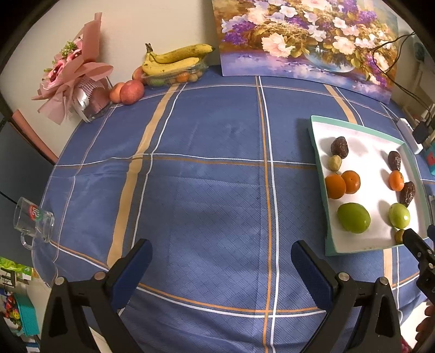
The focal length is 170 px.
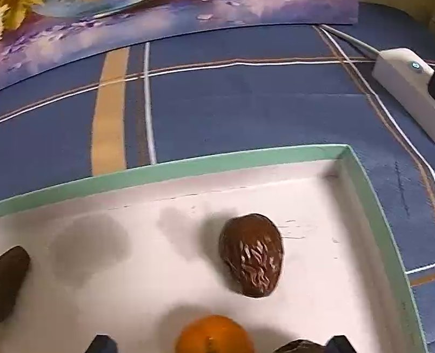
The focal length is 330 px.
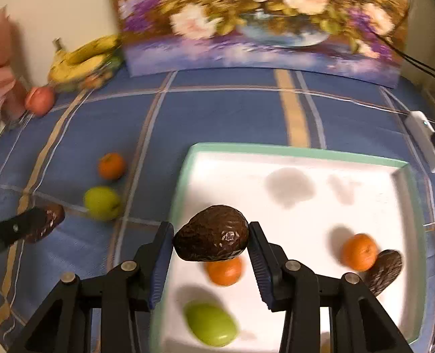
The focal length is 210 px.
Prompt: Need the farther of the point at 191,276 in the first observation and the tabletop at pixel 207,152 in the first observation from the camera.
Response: The tabletop at pixel 207,152 in the first observation

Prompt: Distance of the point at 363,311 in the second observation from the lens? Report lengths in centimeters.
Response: 16.5 cm

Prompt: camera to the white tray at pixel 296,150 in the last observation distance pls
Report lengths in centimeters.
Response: 21.7 cm

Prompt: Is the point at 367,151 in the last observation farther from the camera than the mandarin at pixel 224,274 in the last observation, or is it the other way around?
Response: The point at 367,151 in the last observation

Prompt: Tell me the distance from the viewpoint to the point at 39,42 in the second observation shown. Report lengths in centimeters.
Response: 32.0 cm

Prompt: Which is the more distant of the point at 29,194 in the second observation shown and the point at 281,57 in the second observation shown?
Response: The point at 281,57 in the second observation shown

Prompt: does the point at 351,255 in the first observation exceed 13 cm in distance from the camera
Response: Yes

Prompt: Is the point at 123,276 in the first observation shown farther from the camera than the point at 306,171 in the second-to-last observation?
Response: No

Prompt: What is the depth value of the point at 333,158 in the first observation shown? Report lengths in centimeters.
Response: 21.2 cm

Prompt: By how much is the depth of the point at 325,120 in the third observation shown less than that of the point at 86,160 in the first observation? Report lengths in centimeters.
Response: 5.4 cm

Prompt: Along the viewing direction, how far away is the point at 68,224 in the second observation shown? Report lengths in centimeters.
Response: 21.1 cm

